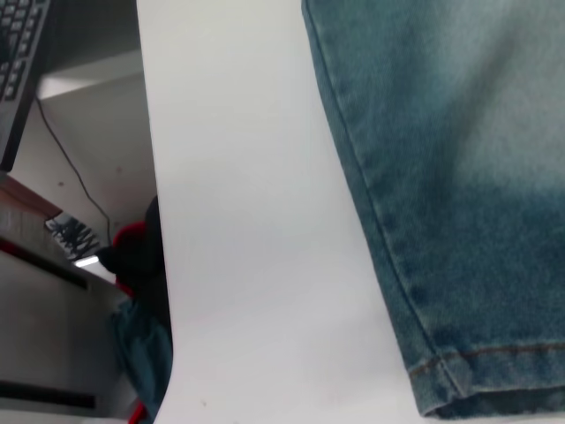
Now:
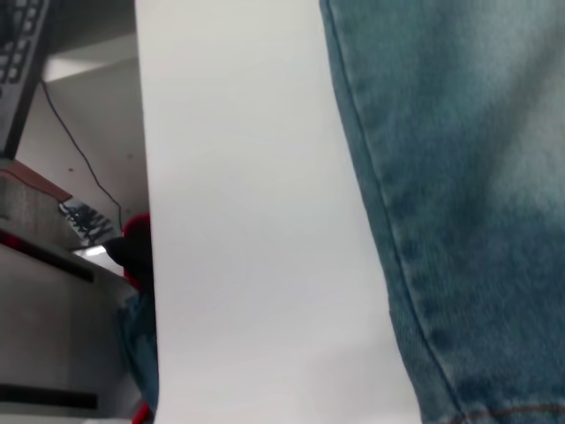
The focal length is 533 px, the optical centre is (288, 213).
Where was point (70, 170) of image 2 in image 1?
[60, 184]
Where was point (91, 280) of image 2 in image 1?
[85, 287]
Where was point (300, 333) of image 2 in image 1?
[296, 297]
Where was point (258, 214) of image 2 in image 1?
[255, 199]
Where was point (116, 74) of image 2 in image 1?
[108, 91]
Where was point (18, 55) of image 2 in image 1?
[13, 74]
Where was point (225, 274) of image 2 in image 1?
[229, 251]
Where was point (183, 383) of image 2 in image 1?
[195, 345]
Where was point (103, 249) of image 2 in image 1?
[96, 259]
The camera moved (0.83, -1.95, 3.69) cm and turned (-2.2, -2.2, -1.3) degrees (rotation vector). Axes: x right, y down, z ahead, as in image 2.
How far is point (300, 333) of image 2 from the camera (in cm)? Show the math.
Same point in image 1: (296, 297)
Lens distortion: small
With the camera's turn undone = (296, 297) rotated by (2.2, 2.2, 1.3) degrees = (315, 277)
Shift in y = 277 - 333 = -56 px
Pixels from centre = 277 - 213 = 64 px
Depth = (focal length * move down - pixels from centre * move ahead) / shift = (533 * (-1.95) - 64 * 3.69) / (-56) = (-1039.35 - 236.16) / (-56) = -1275.51 / (-56) = 22.8 cm
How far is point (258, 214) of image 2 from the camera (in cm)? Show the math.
Same point in image 1: (255, 199)
Lens distortion: small
With the camera's turn undone = (255, 199) rotated by (2.2, 2.2, 1.3) degrees = (276, 178)
Shift in y = 178 - 214 = -36 px
Pixels from centre = 178 - 213 = -35 px
Depth = (focal length * move down - pixels from centre * move ahead) / shift = (533 * (-1.95) - (-35) * 3.69) / (-36) = (-1039.35 - (-129.15)) / (-36) = -910.2 / (-36) = 25.3 cm
